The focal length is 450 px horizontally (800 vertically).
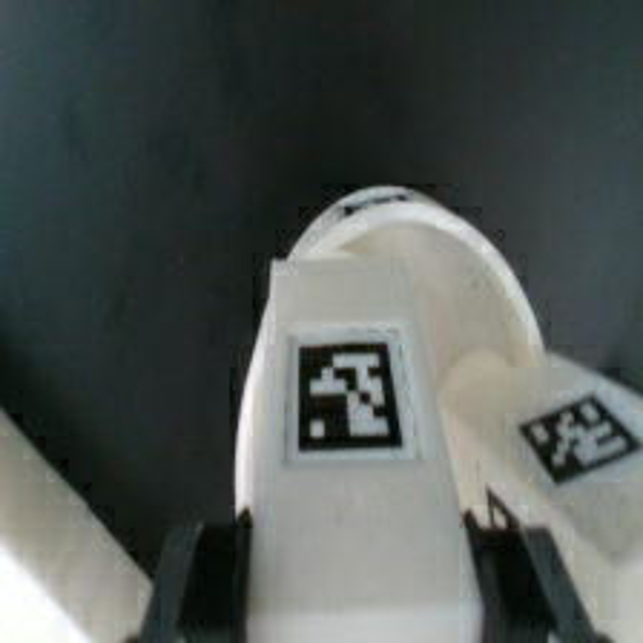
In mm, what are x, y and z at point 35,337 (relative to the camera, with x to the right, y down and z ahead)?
(-104, 4, 163)

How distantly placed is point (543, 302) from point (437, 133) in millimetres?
54

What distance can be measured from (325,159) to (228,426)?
0.07m

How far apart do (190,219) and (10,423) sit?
79 mm

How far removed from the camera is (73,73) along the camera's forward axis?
0.15m

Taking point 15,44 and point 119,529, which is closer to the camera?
point 15,44

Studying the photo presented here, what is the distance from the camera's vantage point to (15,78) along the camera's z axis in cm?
15.0

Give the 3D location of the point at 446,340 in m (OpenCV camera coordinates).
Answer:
(0.043, 0.005, 0.163)

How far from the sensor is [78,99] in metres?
0.15

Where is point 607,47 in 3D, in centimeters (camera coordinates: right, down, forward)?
(9.7, -5.2, 15.7)

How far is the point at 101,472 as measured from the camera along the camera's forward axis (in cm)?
17.0

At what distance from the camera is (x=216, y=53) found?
15.2 centimetres

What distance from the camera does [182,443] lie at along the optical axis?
0.17m

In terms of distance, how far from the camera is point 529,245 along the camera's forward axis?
0.17 m

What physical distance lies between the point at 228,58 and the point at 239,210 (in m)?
0.03

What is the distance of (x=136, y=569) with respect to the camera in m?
0.17

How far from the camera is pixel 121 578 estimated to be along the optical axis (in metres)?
0.17

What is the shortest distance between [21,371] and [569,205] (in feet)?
0.66

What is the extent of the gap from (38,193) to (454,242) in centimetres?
14.3
